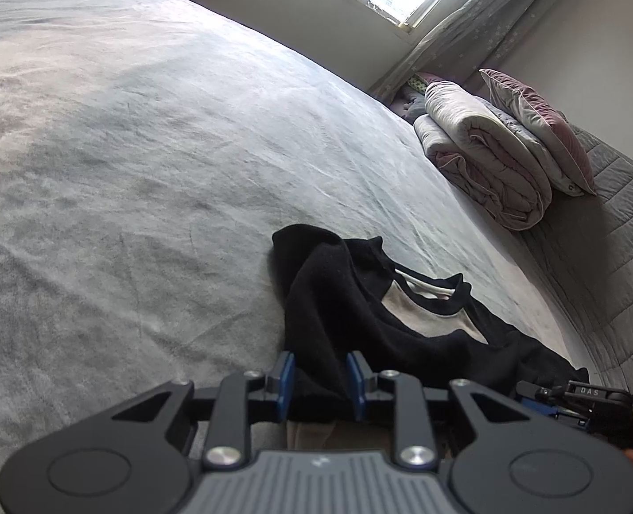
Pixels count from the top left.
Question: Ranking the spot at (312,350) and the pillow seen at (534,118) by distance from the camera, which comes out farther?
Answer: The more distant is the pillow seen at (534,118).

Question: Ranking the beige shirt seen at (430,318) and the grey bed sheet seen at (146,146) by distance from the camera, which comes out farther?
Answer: The more distant is the beige shirt.

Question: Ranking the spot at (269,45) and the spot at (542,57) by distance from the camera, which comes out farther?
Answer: The more distant is the spot at (542,57).

